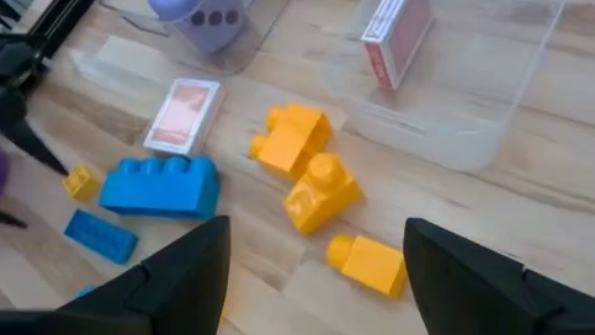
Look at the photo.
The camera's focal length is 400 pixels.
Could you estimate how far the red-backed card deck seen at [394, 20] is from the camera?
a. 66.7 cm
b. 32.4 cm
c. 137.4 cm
b
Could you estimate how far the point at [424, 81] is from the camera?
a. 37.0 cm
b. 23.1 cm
a
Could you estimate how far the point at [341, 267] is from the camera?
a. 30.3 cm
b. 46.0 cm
a
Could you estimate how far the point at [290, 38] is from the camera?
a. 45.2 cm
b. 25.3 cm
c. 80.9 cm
a
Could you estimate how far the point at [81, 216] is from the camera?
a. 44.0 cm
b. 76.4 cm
a
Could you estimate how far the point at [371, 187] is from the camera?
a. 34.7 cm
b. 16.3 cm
a
